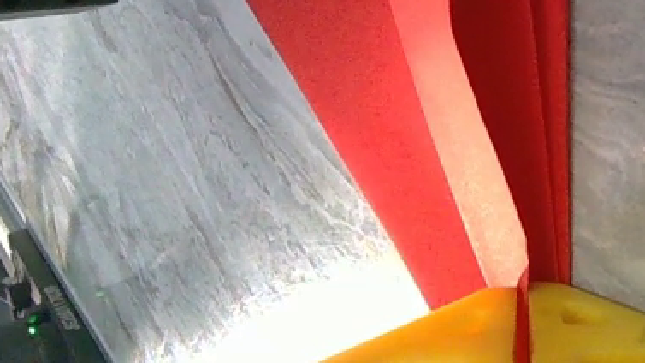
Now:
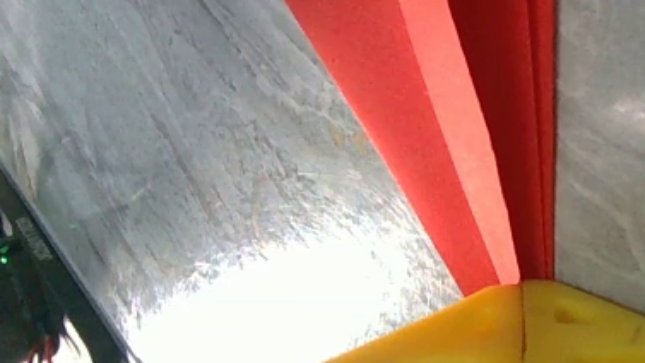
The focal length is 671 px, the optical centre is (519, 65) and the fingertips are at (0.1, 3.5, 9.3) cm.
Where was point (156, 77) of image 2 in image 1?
[191, 171]
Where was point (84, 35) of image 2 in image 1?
[121, 121]
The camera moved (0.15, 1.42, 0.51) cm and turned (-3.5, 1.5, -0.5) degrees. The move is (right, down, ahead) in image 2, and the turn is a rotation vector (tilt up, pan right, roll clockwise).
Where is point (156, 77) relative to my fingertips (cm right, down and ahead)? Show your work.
In image 1: (191, 171)
Lens distortion: small
With the camera's turn undone = (191, 171) rotated by (3.5, -1.5, 0.5) degrees = (171, 128)
Disparity in y = 128 - 77 = 51 px
Pixels from centre = 128 - 65 = 63 px
Depth = (focal length * move down - pixels from centre * move ahead) / disparity = (671 * 1.42 - 63 * 0.51) / 51 = (952.82 - 32.13) / 51 = 920.69 / 51 = 18.1 cm
Right of the camera = (x - centre x) * depth / focal length = (156 - 519) * 18.1 / 671 = -9.8 cm
Down from the camera = (y - centre y) * depth / focal length = (77 - 65) * 18.1 / 671 = 0.3 cm
From the fingertips = (right, down, depth) - fingertips = (-9.8, 0.3, 18.1) - (0.1, 3.5, 9.3) = (-9.9, -3.2, 8.8) cm
Between the fingers? no
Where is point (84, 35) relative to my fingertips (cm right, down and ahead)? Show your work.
In image 1: (121, 121)
Lens distortion: small
With the camera's turn undone = (121, 121) rotated by (3.5, -1.5, 0.5) degrees = (98, 77)
Disparity in y = 77 - 35 = 42 px
Pixels from centre = 77 - 65 = 12 px
Depth = (focal length * move down - pixels from centre * move ahead) / disparity = (671 * 1.42 - 12 * 0.51) / 42 = (952.82 - 6.12) / 42 = 946.7 / 42 = 22.5 cm
Right of the camera ~ -14.8 cm
Down from the camera ~ -1.0 cm
From the fingertips = (right, down, depth) - fingertips = (-14.8, -1.0, 22.5) - (0.1, 3.5, 9.3) = (-14.9, -4.5, 13.2) cm
Between the fingers? no
